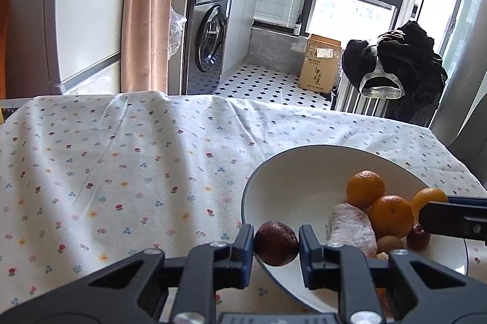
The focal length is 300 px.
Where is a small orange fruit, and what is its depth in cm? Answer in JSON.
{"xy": [365, 187], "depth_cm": 27.8}
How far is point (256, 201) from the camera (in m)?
0.243
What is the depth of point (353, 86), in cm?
121.7
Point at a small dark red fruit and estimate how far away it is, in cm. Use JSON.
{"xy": [275, 240], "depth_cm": 13.1}
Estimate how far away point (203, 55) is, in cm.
170.7
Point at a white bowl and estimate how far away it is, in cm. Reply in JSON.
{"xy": [295, 189], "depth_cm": 28.6}
